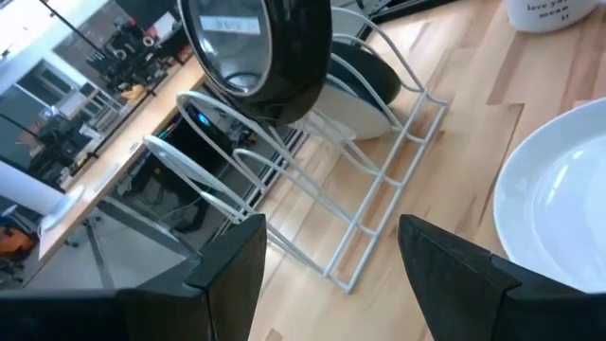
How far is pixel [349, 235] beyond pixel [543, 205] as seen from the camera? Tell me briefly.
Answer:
Approximately 4.5 inches.
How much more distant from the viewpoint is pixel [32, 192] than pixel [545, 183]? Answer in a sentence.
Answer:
It's 49.6 inches farther away.
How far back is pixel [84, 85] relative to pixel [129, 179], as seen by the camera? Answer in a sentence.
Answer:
Depth difference is 33.2 inches.
